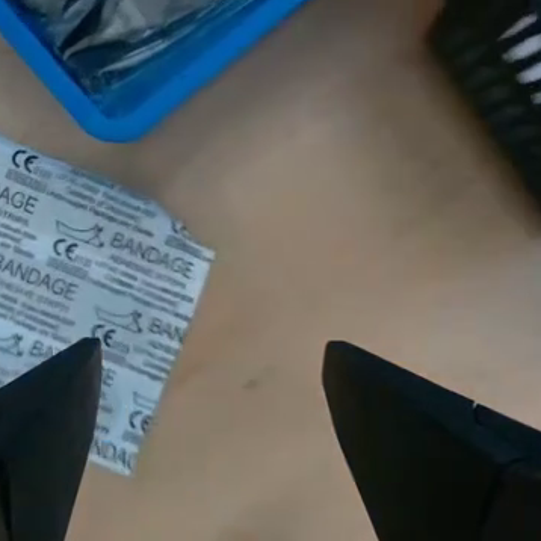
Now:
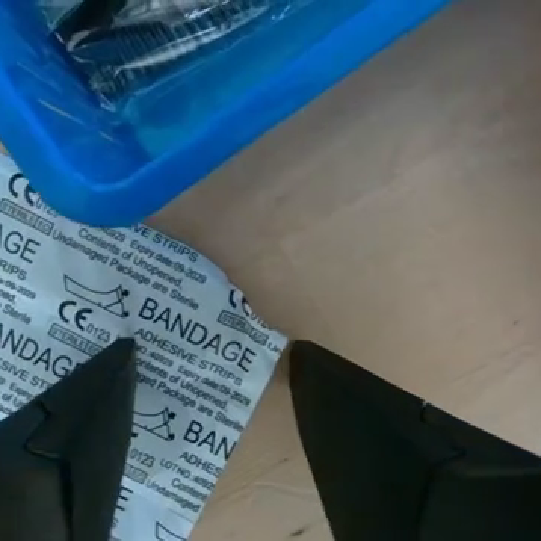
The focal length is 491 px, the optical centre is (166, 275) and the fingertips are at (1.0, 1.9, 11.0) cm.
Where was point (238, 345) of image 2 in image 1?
[181, 260]
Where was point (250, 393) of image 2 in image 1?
[192, 294]
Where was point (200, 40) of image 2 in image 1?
[152, 49]
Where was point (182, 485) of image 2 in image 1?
[150, 364]
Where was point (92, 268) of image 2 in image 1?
[76, 213]
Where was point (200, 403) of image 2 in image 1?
[158, 305]
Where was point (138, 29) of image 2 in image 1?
[109, 45]
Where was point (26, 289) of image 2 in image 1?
[29, 233]
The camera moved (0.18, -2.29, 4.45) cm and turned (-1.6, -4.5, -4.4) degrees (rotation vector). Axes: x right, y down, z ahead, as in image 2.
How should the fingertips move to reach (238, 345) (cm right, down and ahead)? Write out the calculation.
In image 1: (181, 260)
Lens distortion: small
Without the rotation = (181, 260) rotated by (1.6, 4.5, 4.4) degrees = (221, 249)
Shift in y = 249 - 345 = -96 px
Pixels from centre = 249 - 275 = -26 px
Depth = (focal length * move down - pixels from centre * move ahead) / shift = (491 * (-2.29) - (-26) * 4.45) / (-96) = (-1124.39 - (-115.7)) / (-96) = -1008.69 / (-96) = 10.5 cm
Right of the camera = (x - centre x) * depth / focal length = (238 - 166) * 10.5 / 491 = 1.5 cm
Down from the camera = (y - centre y) * depth / focal length = (345 - 275) * 10.5 / 491 = 1.5 cm
From the fingertips = (right, down, depth) - fingertips = (1.5, 1.5, 10.5) - (1.0, 1.9, 11.0) = (0.5, -0.4, -0.5) cm
Between the fingers? yes
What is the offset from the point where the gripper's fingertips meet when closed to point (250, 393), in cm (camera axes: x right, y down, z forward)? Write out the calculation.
In image 1: (192, 294)
Lens distortion: small
Without the rotation = (192, 294) rotated by (1.6, 4.5, 4.4) degrees = (230, 284)
Shift in y = 284 - 393 = -109 px
Pixels from centre = 284 - 275 = 9 px
Depth = (focal length * move down - pixels from centre * move ahead) / shift = (491 * (-2.29) - 9 * 4.45) / (-109) = (-1124.39 - 40.05) / (-109) = -1164.44 / (-109) = 10.7 cm
Right of the camera = (x - centre x) * depth / focal length = (250 - 166) * 10.7 / 491 = 1.8 cm
Down from the camera = (y - centre y) * depth / focal length = (393 - 275) * 10.7 / 491 = 2.6 cm
From the fingertips = (right, down, depth) - fingertips = (1.8, 2.6, 10.7) - (1.0, 1.9, 11.0) = (0.8, 0.7, -0.3) cm
Between the fingers? yes
